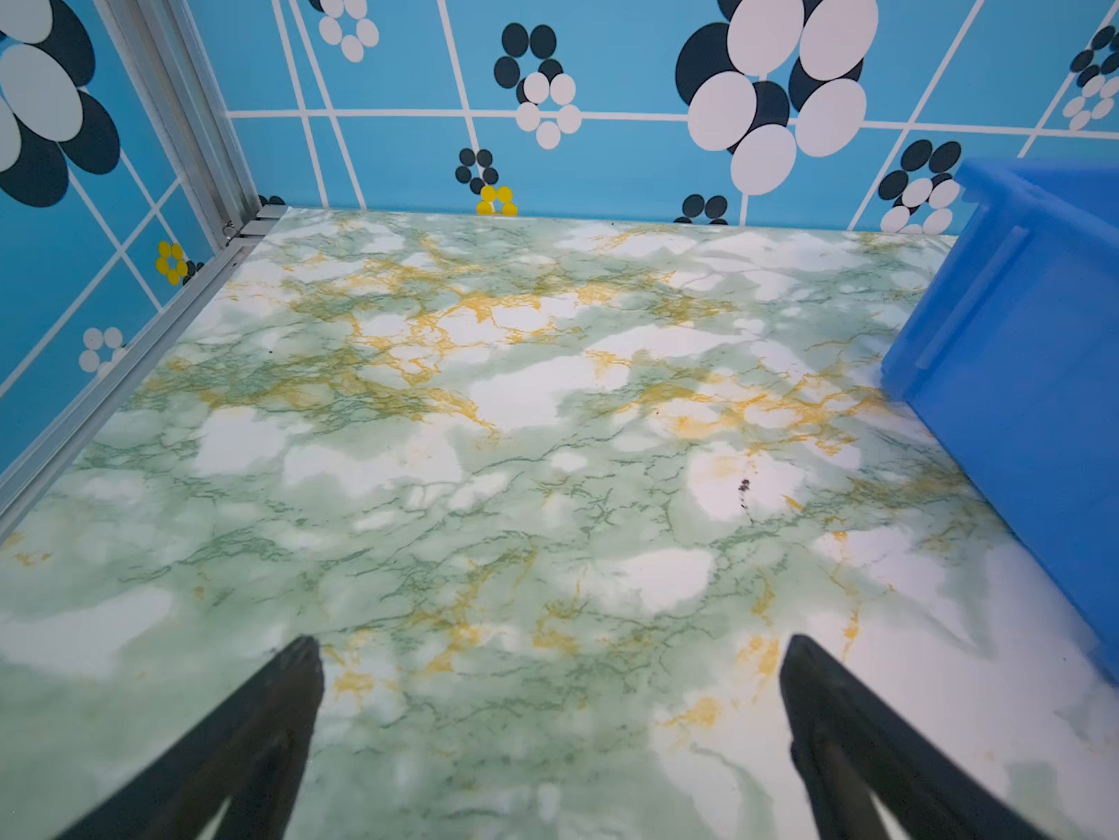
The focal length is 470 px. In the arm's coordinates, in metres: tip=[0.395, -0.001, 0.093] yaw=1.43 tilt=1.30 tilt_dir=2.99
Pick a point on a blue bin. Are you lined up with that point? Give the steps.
Blue bin: pixel (1039, 357)
Going straight down, the gripper lands at: (526, 770)
Error right in the image ~ 0.213 m
Error up in the image ~ 0.121 m
Image right, in the arm's axes = (cos(yaw), sin(yaw)) = (cos(1.43), sin(1.43)) = (0.140, 0.990)
Image up, in the arm's axes = (-sin(yaw), cos(yaw)) = (-0.990, 0.140)
Move = error right * image right + error up * image up = 0.213 * (0.140, 0.990) + 0.121 * (-0.990, 0.140) = (-0.090, 0.228) m
Target = tip + move = (0.395, -0.001) + (-0.090, 0.228) = (0.305, 0.227) m
Length of the move = sqrt((-0.090)**2 + 0.228**2) = 0.245 m
Lined up (within 0.02 m)? 0.245 >= 0.02, so no
